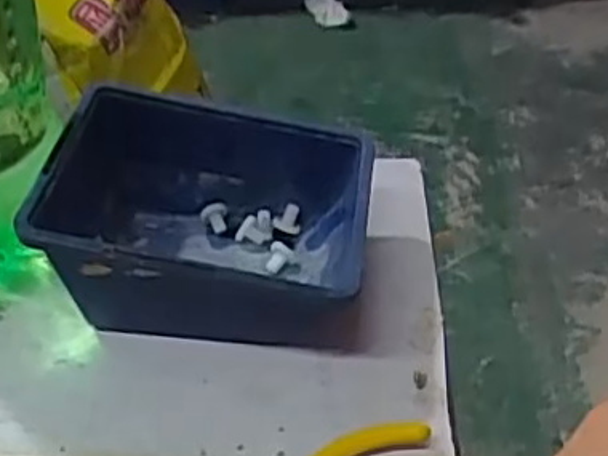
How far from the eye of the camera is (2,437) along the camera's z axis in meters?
0.378

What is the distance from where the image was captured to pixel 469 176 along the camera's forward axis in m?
1.589

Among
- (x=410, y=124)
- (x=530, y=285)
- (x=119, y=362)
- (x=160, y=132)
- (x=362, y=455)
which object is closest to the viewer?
(x=362, y=455)

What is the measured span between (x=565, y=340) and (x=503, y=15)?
0.802m

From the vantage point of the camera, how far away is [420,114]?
66.94 inches

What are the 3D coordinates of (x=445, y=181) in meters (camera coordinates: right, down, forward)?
(0.230, -0.075, 1.588)

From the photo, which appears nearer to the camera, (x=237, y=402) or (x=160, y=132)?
(x=237, y=402)

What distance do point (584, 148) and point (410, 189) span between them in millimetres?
1221

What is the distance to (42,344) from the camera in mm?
419

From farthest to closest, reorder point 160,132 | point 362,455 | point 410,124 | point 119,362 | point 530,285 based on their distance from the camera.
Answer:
point 410,124 → point 530,285 → point 160,132 → point 119,362 → point 362,455

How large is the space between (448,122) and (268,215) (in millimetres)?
1263

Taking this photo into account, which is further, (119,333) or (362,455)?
(119,333)

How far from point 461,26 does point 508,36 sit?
92 millimetres

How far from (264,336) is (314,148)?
0.331ft

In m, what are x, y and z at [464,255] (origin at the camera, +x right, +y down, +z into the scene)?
(0.242, 0.041, 1.464)

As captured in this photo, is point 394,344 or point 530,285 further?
point 530,285

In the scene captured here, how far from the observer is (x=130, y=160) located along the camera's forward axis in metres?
0.475

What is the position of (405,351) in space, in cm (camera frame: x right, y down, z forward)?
(4.4, 5.3, 41.8)

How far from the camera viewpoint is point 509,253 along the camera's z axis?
1489 millimetres

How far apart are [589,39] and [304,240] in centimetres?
154.2

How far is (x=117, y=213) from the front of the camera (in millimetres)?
481

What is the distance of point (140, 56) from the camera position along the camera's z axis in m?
0.624

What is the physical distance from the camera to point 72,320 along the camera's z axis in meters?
0.429
